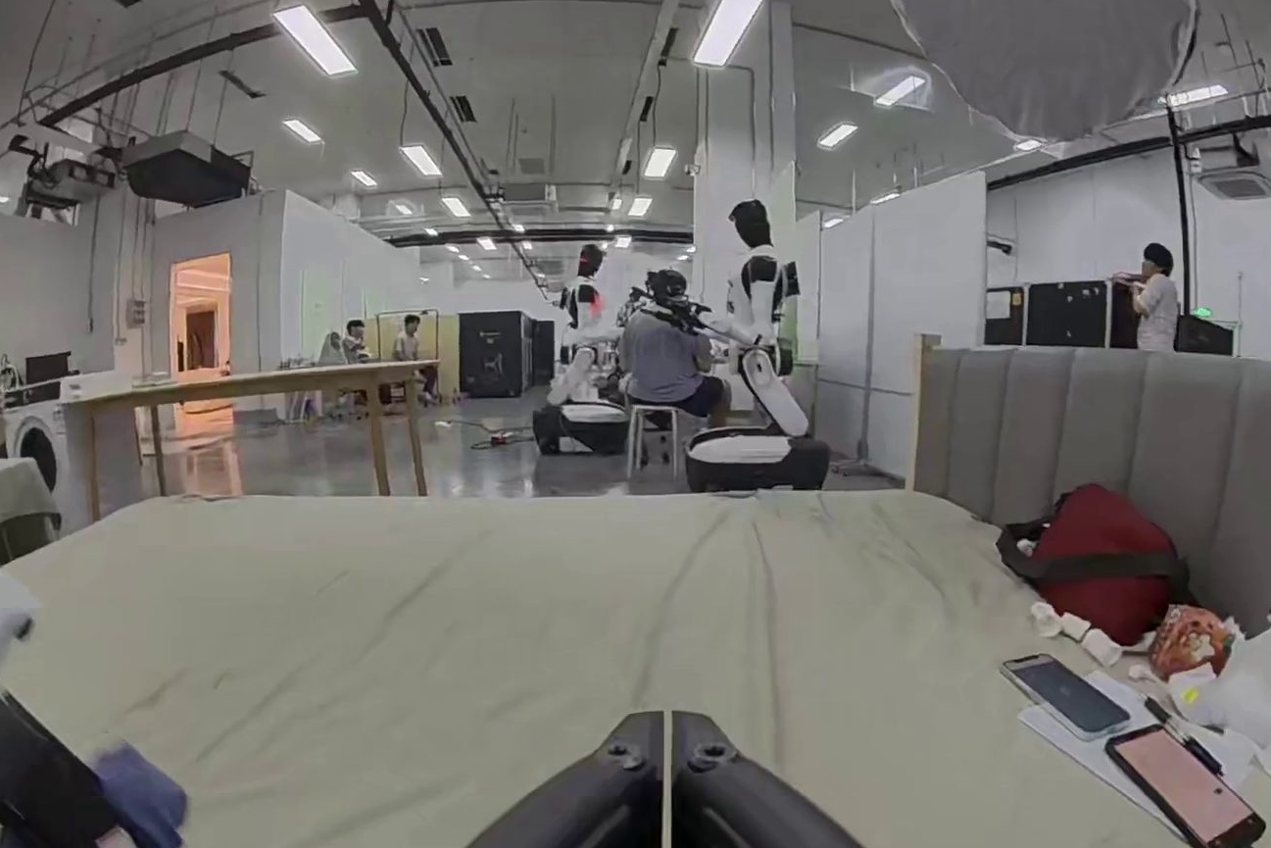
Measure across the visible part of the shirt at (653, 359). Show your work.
Physical size ≈ 49.3 cm
Endpoints: (620, 348), (701, 375)
Size in pixels = √((701 − 620)² + (375 − 348)²) = 85 px
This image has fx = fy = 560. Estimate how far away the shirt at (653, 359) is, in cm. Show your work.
Depth = focal length × physical size ÷ size in pixels = 560 × 49.3 ÷ 85 = 324.8 cm
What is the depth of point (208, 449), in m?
4.520
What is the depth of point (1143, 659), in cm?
45.1
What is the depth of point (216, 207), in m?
4.991
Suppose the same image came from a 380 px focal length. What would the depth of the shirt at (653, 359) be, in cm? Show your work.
Depth = focal length × physical size ÷ size in pixels = 380 × 49.3 ÷ 85 = 220.4 cm
